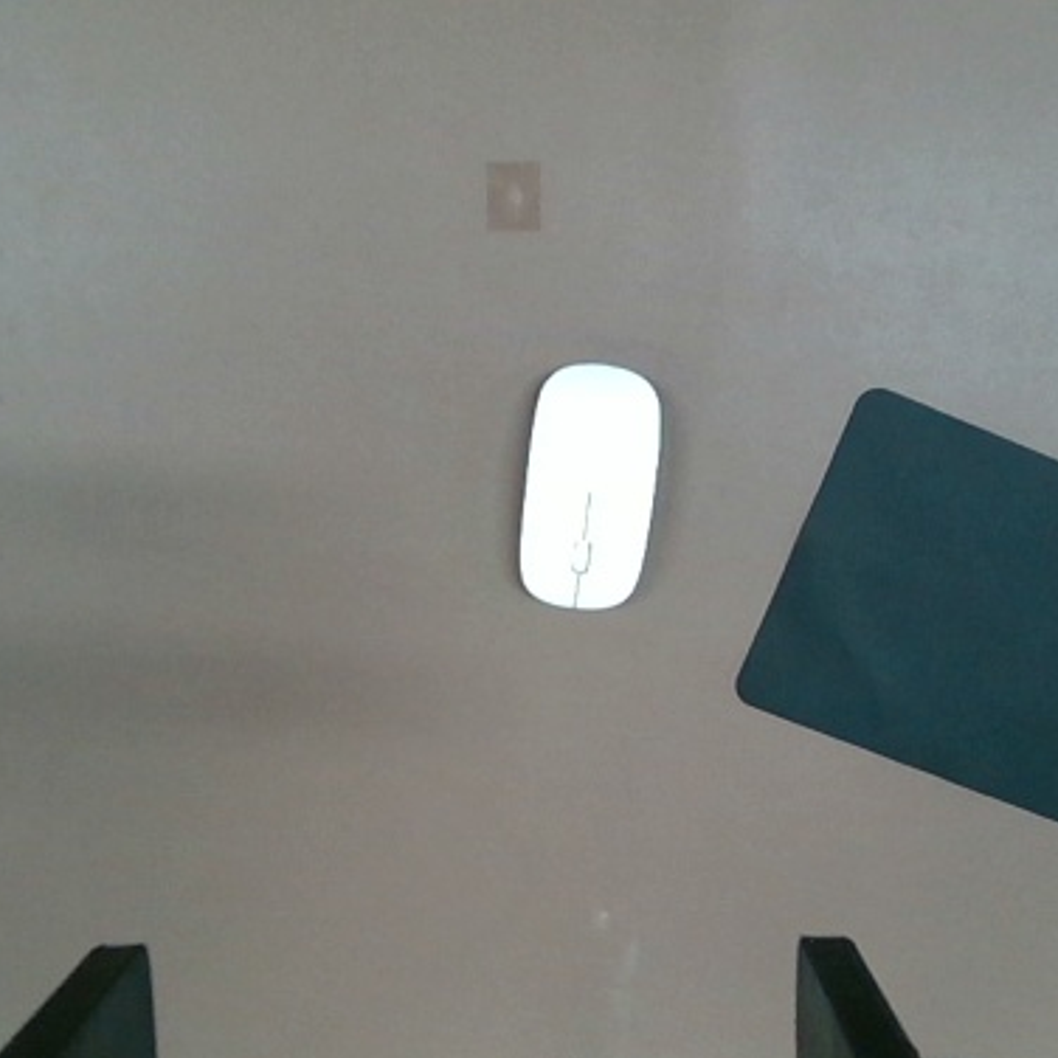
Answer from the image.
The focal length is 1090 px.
In this image, is the white mouse narrower than 100 millimeters?
Answer: yes
